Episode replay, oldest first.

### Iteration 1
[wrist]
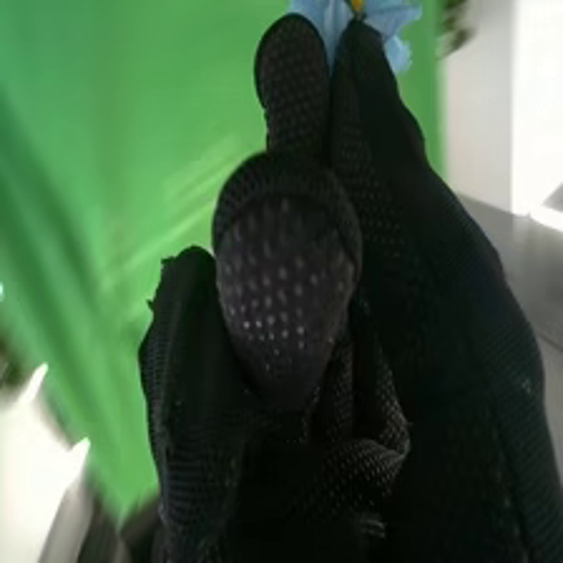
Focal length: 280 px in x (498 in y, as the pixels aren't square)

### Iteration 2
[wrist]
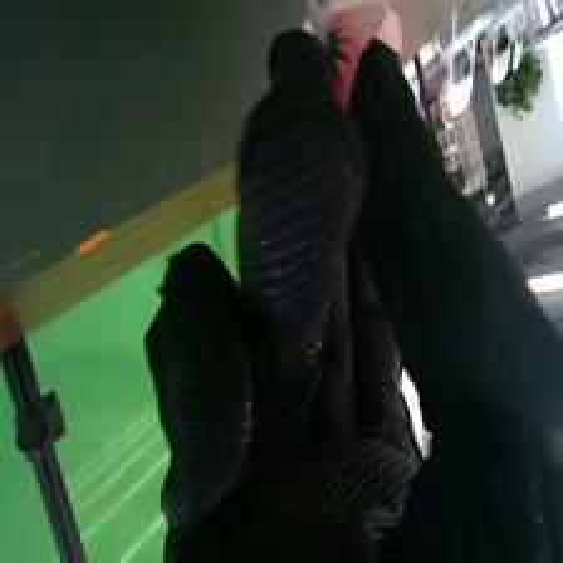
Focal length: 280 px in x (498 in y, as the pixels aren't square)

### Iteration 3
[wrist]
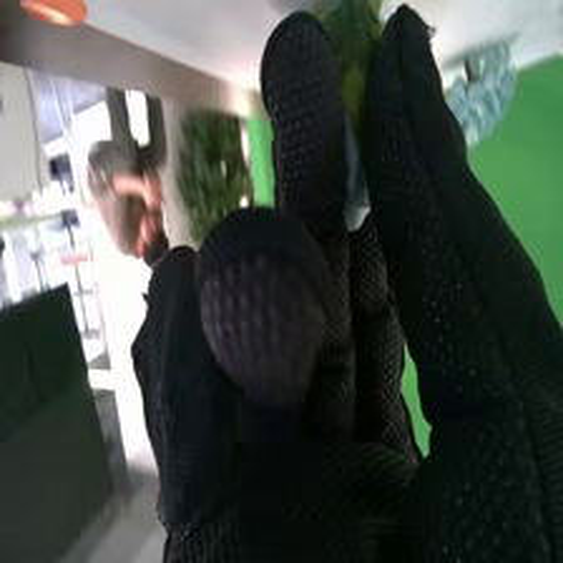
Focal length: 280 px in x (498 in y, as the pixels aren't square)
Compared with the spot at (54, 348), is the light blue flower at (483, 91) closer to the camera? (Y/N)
Y
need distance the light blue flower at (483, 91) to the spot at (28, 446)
0.82 m
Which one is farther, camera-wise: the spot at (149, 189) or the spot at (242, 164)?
the spot at (242, 164)
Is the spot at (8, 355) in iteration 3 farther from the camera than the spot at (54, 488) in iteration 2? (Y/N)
Y
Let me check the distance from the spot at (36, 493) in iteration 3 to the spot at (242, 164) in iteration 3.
2.42 m
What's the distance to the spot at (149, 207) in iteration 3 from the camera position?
2.12 m
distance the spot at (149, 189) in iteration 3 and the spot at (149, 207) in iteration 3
0.10 m
